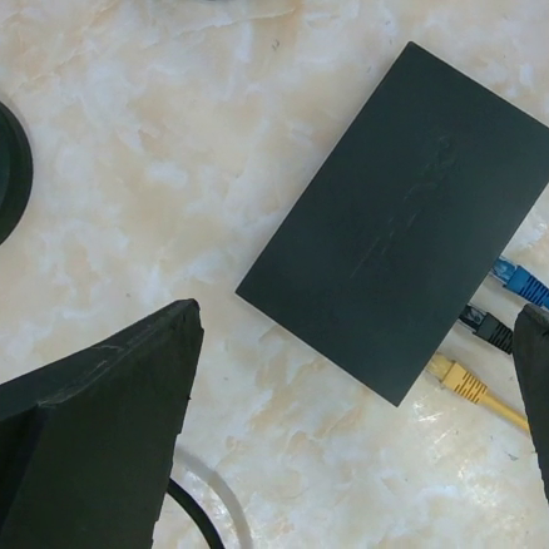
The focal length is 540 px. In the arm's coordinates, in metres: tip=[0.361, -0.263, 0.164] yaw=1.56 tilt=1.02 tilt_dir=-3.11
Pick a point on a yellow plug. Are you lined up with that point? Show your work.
Yellow plug: at (446, 370)
Where the gripper would land if it went straight down: (369, 324)
Error right in the image ≈ 0.038 m
Error up in the image ≈ -0.023 m
Image right, in the arm's axes = (cos(yaw), sin(yaw)) = (cos(1.56), sin(1.56)) = (0.011, 1.000)
Image up, in the arm's axes = (-sin(yaw), cos(yaw)) = (-1.000, 0.011)
Move = error right × image right + error up × image up = 0.038 × (0.011, 1.000) + (-0.023) × (-1.000, 0.011) = (0.023, 0.038) m
New position = tip + move = (0.361, -0.263) + (0.023, 0.038) = (0.384, -0.225) m
Distance to move = √(0.023² + 0.038²) = 0.044 m
Lined up (within 0.02 m)? 0.044 ≥ 0.02, so no
